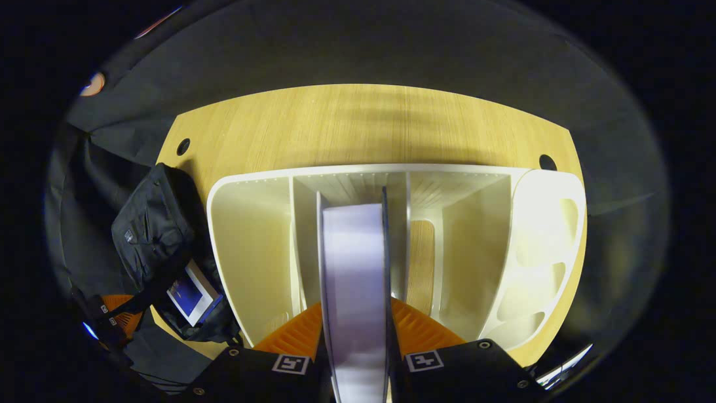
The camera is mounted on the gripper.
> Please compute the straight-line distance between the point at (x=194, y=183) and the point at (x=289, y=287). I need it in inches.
12.7 inches
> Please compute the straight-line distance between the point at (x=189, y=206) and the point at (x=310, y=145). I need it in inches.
10.3 inches
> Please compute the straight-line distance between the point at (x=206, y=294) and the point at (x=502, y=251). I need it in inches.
16.6 inches
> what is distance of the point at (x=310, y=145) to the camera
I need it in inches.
12.8 inches
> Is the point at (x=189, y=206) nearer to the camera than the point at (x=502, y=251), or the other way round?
The point at (x=502, y=251)
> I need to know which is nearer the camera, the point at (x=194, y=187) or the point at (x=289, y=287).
The point at (x=289, y=287)
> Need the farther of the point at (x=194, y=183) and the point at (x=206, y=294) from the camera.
The point at (x=194, y=183)
